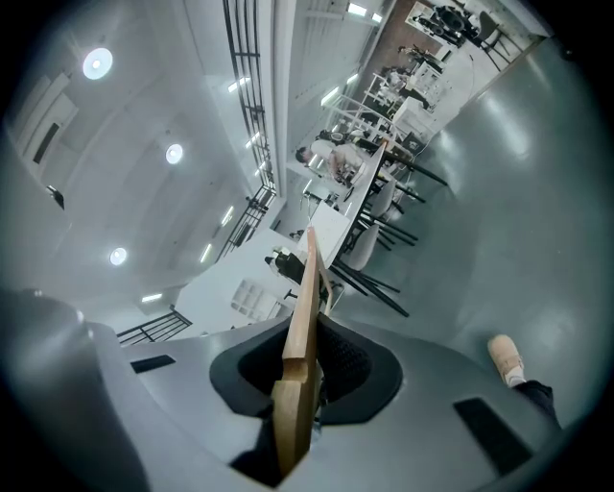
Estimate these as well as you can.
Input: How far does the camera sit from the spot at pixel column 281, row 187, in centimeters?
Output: 521.7 cm
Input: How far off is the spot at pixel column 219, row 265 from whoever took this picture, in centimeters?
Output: 394.2 cm
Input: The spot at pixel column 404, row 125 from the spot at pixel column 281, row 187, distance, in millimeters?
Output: 4300 mm
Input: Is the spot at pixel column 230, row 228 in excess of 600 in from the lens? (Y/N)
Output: N
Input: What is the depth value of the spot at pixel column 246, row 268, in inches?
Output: 157.8 in
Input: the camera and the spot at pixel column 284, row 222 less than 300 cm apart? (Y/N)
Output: N
